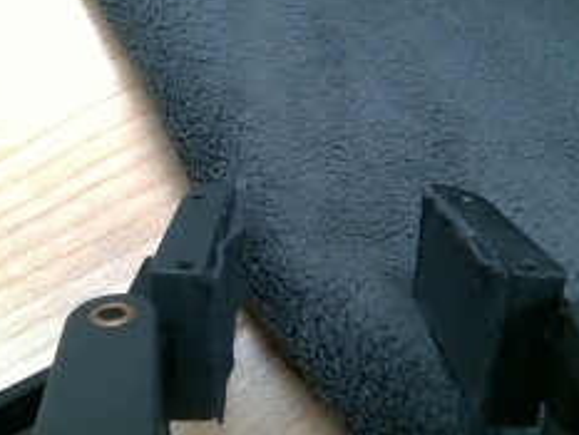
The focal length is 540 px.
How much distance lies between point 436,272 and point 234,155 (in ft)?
0.16

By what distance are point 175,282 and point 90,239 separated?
0.184 ft

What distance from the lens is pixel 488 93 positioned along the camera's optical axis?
152 millimetres

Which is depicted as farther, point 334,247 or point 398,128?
point 398,128

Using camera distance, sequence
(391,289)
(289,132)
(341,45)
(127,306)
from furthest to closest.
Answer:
(341,45) → (289,132) → (391,289) → (127,306)

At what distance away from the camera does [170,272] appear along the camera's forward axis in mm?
71

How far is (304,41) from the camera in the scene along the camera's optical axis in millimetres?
149

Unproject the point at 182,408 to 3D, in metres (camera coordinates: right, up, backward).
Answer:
(-0.015, -0.027, -0.076)

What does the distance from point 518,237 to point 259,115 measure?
6.5 cm

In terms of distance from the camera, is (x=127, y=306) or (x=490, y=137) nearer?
(x=127, y=306)

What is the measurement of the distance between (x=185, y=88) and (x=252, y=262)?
0.05 metres

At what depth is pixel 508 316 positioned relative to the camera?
0.240 feet

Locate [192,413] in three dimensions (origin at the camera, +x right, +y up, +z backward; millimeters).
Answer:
(-14, -28, -76)

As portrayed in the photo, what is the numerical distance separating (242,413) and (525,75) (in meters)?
0.13

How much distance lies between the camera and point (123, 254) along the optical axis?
11.8 cm

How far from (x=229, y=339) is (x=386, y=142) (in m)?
0.07

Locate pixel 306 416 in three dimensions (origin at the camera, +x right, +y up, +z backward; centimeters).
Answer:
(0.3, -3.8, -10.4)

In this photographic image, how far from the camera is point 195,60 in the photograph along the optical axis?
130mm

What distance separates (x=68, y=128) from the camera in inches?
5.26

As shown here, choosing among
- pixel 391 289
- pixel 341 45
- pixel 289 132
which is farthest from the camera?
pixel 341 45

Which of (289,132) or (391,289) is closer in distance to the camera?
(391,289)

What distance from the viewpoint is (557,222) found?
124 millimetres

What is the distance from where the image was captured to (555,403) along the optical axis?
7.0 cm
